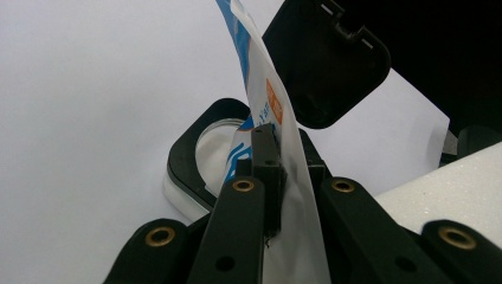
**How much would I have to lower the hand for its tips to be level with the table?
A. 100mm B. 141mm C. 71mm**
B

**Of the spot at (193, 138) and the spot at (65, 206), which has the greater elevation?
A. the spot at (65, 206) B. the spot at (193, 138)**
B

